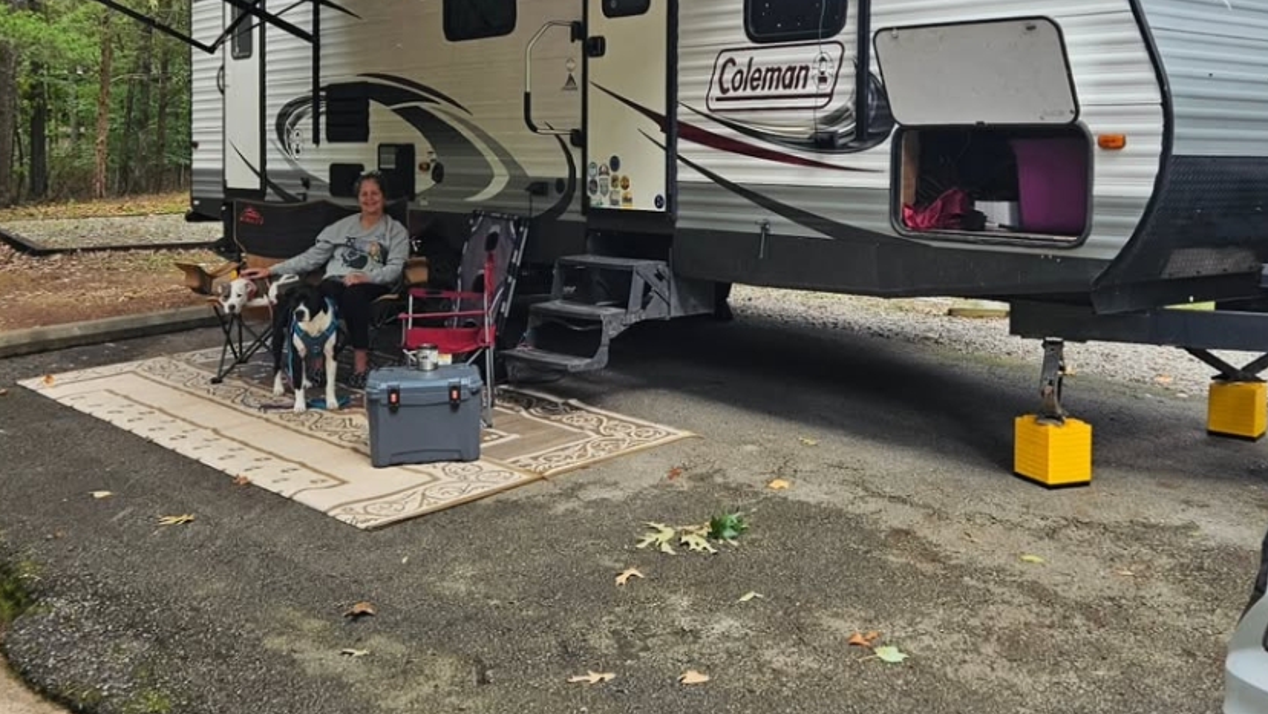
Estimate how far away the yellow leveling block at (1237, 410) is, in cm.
553.1
